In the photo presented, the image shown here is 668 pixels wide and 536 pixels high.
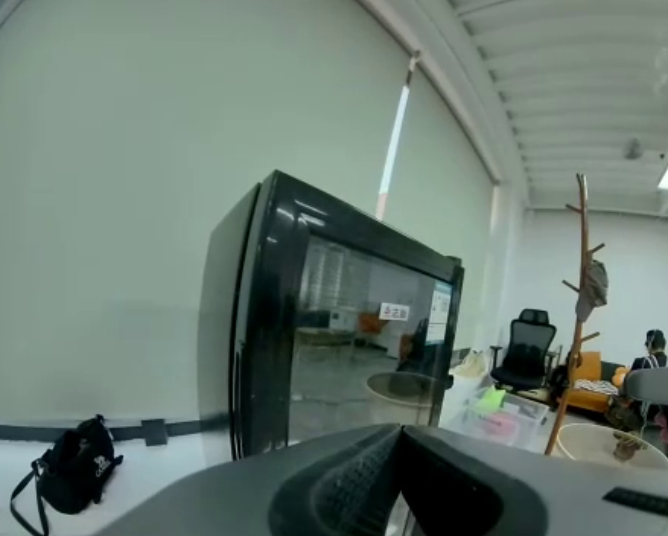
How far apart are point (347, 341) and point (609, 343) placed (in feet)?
11.426

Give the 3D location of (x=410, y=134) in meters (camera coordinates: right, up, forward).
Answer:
(0.407, 0.812, 1.266)

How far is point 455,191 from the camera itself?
1.636 meters

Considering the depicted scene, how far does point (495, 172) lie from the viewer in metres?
2.098

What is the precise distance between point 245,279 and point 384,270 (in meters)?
0.156

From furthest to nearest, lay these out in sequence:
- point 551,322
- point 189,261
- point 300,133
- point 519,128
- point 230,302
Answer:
point 551,322 → point 519,128 → point 300,133 → point 189,261 → point 230,302

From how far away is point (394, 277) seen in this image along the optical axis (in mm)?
290

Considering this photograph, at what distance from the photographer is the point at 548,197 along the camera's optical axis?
2336 mm

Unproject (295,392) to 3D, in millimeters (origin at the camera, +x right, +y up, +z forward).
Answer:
(-42, -118, 208)

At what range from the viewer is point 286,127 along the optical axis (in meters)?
0.845

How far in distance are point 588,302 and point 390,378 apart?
0.953 metres

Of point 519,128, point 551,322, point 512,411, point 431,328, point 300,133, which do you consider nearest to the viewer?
point 431,328

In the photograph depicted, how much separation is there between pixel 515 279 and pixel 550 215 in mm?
1146

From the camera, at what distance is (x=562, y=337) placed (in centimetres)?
186.8

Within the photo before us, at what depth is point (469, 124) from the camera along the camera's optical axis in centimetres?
162.0

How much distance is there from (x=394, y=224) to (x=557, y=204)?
9.610ft

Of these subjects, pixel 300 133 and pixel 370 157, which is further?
pixel 370 157

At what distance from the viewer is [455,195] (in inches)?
64.20

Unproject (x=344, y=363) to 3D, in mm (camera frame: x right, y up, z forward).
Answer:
(9, -105, 244)

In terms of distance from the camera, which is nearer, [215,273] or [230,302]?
[230,302]

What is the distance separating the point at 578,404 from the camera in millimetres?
1214

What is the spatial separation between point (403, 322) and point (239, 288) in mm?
212

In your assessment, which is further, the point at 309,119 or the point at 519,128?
the point at 519,128
